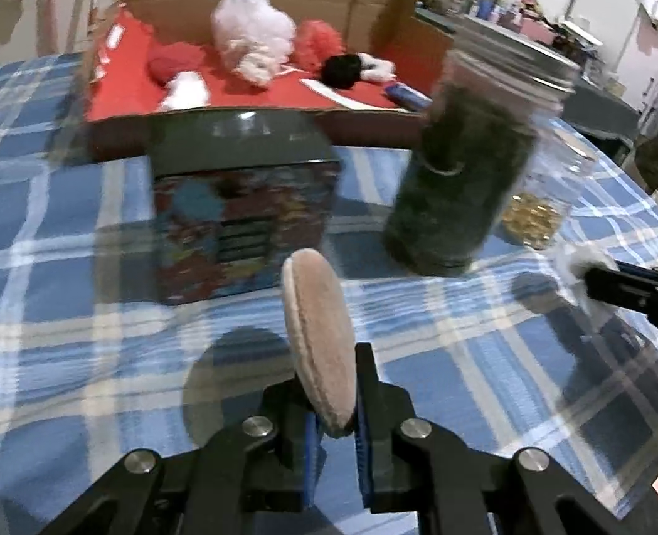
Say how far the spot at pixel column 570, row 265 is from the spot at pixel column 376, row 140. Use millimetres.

152

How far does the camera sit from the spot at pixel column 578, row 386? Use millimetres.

166

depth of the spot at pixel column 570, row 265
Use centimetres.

19

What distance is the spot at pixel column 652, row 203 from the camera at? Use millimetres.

376

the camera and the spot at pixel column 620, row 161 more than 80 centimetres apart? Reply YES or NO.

YES

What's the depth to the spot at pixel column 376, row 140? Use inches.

10

